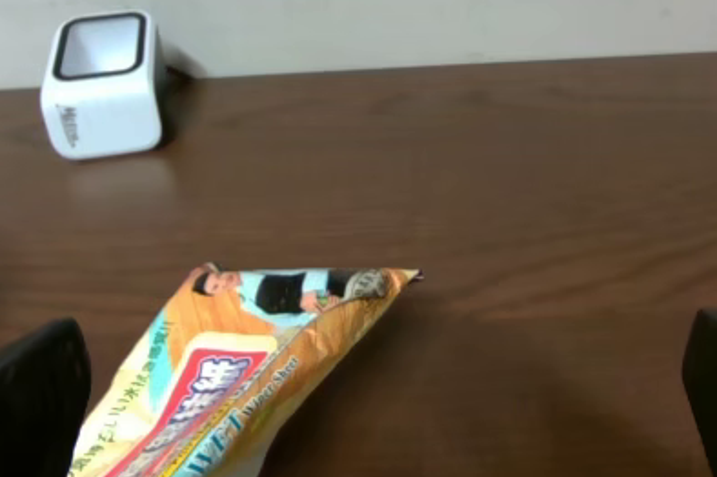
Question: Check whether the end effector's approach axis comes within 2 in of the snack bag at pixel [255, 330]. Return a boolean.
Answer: false

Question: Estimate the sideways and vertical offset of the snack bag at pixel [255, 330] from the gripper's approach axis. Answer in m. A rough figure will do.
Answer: 0.05 to the left; 0.10 down

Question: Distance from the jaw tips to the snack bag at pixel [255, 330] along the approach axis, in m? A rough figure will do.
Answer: 0.13

